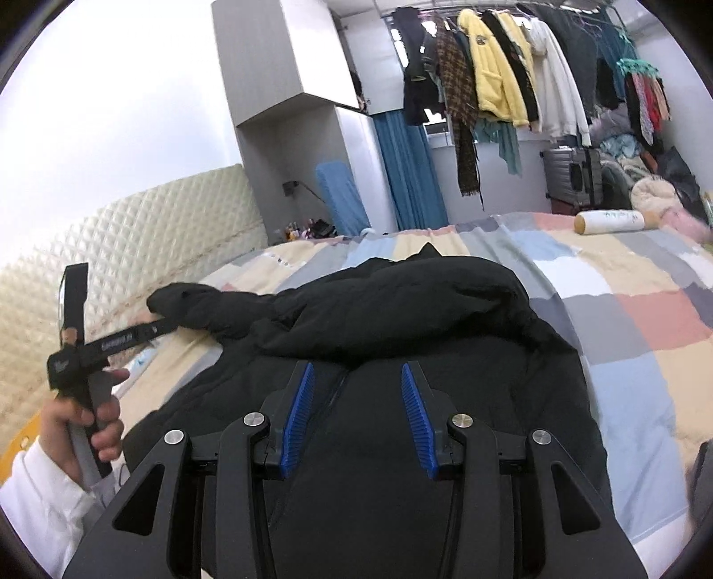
How far back from the lens is the point at column 320, row 461? Round it. Tell me briefly.

About 21 cm.

How far back from the lens is the point at column 554, row 146? Round it. Tell me briefly.

About 152 cm.

How far back from the lens is the point at column 540, row 332? Round it. Tell me briefly.

About 27 cm.

